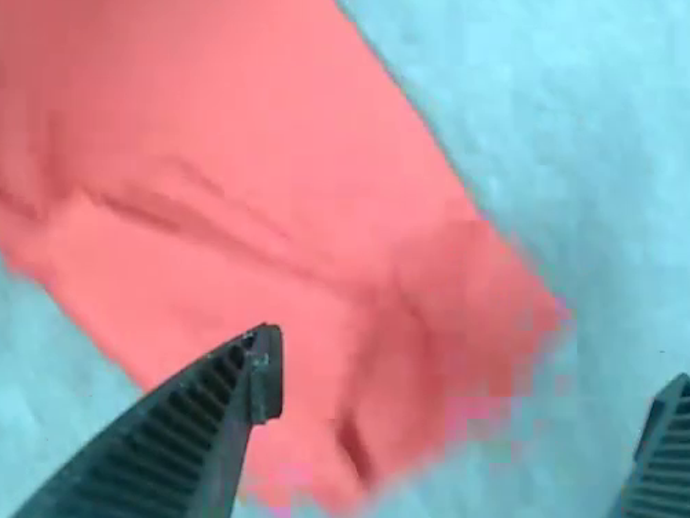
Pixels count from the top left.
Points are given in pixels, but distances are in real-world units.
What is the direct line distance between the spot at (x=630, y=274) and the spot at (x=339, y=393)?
~4.9 in.
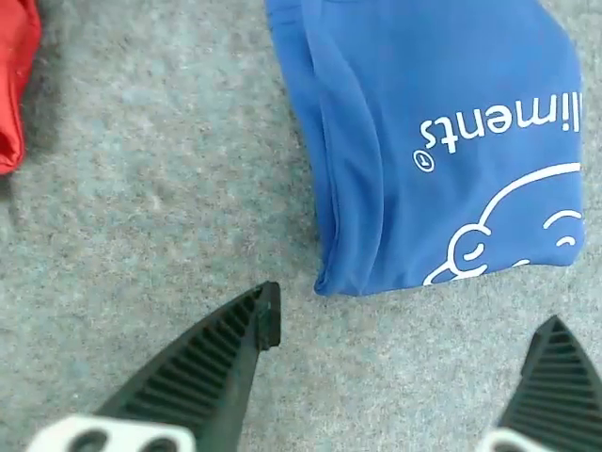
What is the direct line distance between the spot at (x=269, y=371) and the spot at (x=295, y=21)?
~7.0 in.
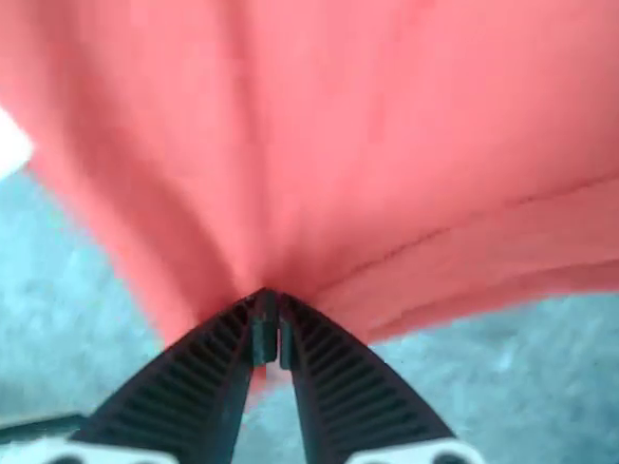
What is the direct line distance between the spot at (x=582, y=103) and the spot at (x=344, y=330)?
~3.2 in.
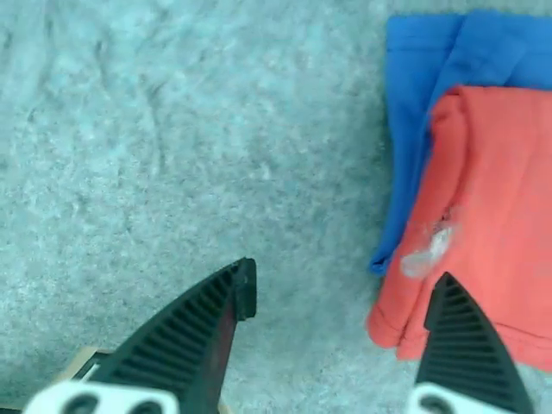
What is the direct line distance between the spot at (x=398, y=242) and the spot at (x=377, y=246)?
~1.3 in.
